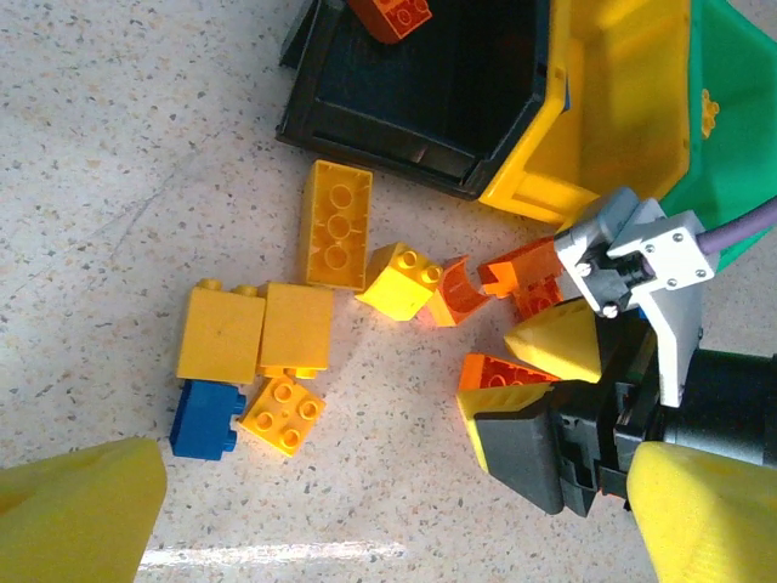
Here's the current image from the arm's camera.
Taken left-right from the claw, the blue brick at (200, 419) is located 3.2 inches left.
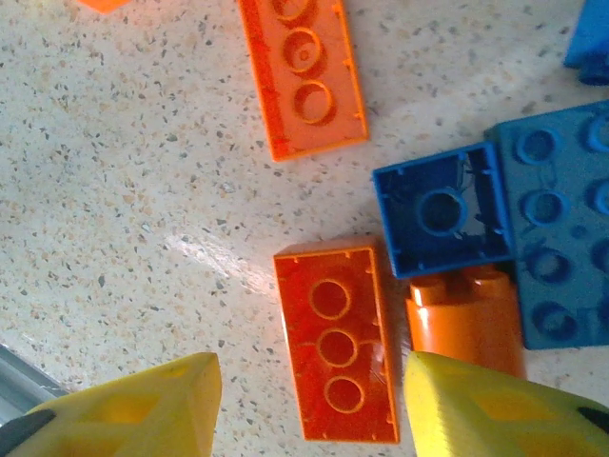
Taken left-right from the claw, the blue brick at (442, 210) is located 1.4 inches right.
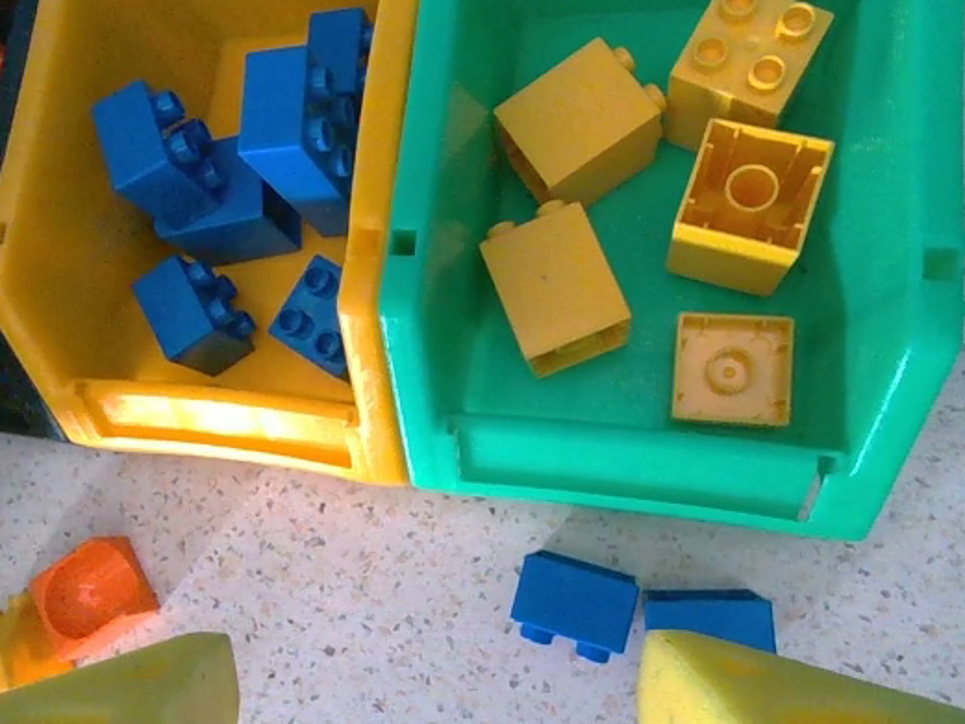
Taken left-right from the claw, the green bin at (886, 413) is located 3.8 inches right.
